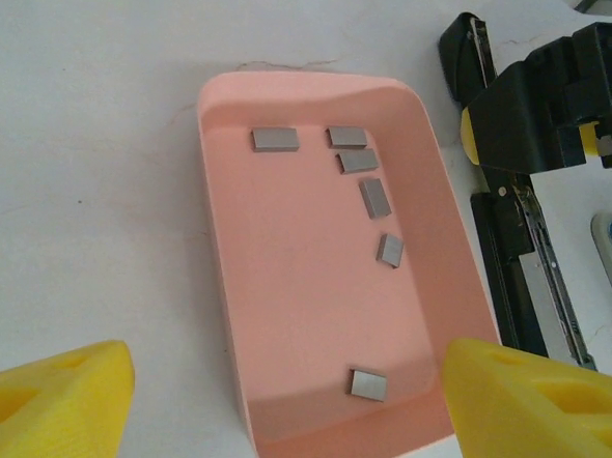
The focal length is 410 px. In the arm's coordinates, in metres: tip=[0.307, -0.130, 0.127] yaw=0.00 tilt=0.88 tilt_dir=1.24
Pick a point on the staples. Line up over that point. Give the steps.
Staples: pixel (360, 162)
Going straight down, the gripper lands at: (203, 364)
Error right in the image ≈ 0.087 m
Error up in the image ≈ 0.114 m
Image right, in the arm's axes = (cos(yaw), sin(yaw)) = (cos(0.00), sin(0.00)) = (1.000, 0.000)
Image up, in the arm's axes = (-sin(yaw), cos(yaw)) = (0.000, 1.000)
Move = error right · image right + error up · image up = 0.087 · (1.000, 0.000) + 0.114 · (0.000, 1.000) = (0.087, 0.114) m
New position = tip + move = (0.307, -0.130) + (0.087, 0.114) = (0.394, -0.016) m
Length of the move = √(0.087² + 0.114²) = 0.143 m
Lined up before moving (within 0.02 m)? 0.143 ≥ 0.02, so no
